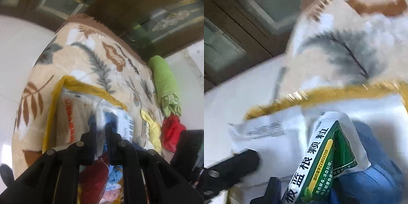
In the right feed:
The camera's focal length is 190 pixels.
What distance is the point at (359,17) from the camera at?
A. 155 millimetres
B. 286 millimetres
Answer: B
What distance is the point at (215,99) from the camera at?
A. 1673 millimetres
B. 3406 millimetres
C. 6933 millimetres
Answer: A
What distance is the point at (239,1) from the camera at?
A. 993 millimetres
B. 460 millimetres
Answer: A
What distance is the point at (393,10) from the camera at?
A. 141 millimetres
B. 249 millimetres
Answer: B
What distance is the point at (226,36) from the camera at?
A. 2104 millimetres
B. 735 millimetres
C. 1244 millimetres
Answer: C
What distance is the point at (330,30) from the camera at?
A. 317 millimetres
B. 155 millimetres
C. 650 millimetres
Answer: A
